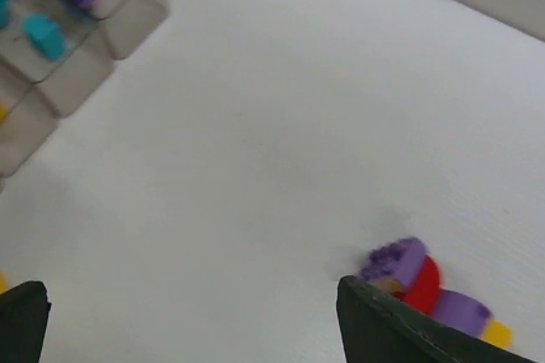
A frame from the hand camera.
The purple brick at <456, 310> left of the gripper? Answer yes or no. no
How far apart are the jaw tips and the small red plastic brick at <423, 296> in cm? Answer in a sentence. The small red plastic brick at <423, 296> lies roughly 24.2 centimetres from the fingertips.
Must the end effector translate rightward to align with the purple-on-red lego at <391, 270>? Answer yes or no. yes
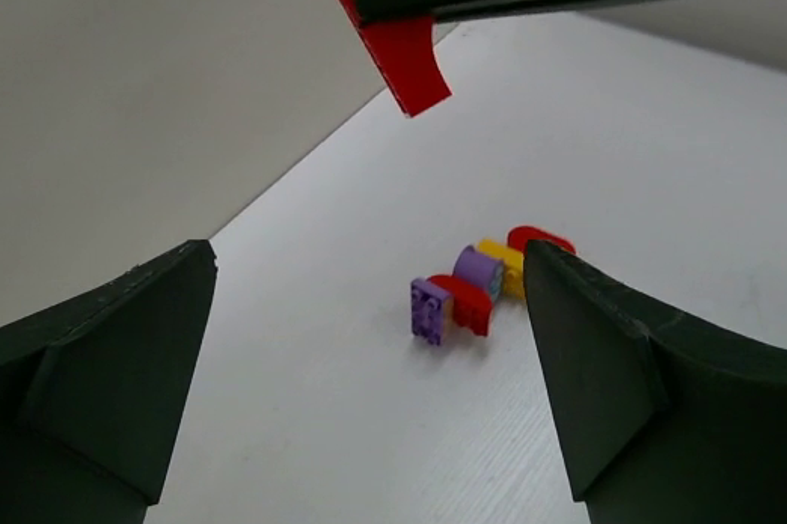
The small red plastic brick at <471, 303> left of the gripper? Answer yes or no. no
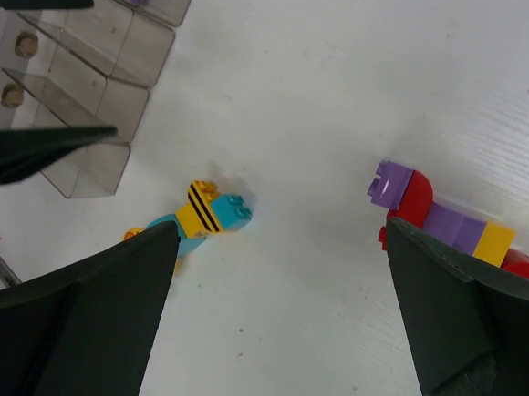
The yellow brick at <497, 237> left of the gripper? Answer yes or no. no
